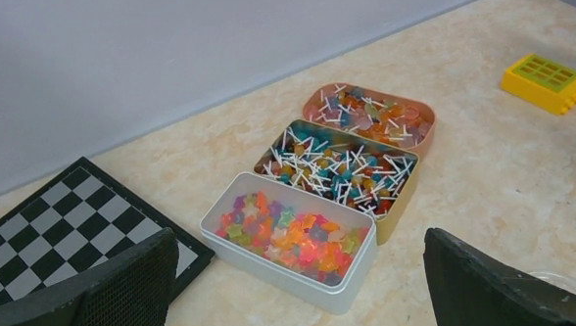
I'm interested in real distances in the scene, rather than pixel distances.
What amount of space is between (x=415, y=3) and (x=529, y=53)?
23.3 cm

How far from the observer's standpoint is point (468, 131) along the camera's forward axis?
60.1cm

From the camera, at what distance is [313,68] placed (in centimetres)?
77.4

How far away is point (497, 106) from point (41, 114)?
69.4cm

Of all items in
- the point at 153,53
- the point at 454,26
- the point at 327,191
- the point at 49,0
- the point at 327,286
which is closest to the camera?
the point at 327,286

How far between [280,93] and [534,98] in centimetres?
39.5

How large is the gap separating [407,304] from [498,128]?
0.30m

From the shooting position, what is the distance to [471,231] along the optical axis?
0.49m

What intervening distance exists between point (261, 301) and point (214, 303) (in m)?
0.06

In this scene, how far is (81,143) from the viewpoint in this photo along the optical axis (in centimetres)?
72.2

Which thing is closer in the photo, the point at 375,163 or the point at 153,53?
the point at 375,163

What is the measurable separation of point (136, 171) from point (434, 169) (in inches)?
17.58

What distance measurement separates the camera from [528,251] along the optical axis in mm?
462

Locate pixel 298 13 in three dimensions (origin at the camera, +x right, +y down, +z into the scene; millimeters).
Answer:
(18, -255, 734)

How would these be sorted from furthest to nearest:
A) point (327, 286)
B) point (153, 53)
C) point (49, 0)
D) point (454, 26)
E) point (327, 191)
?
point (454, 26) → point (153, 53) → point (49, 0) → point (327, 191) → point (327, 286)

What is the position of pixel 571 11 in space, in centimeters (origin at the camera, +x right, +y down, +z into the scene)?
(51.0, -27.3, 75.2)

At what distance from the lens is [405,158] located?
537 mm

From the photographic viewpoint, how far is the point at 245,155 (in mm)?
651

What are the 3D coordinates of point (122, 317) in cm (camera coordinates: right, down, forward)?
(-4.0, 3.7, 10.1)

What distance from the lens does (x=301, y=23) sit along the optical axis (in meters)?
0.75

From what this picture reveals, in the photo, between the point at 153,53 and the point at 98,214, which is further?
the point at 153,53

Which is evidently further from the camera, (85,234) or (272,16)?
(272,16)

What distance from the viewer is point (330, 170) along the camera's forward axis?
0.56 metres
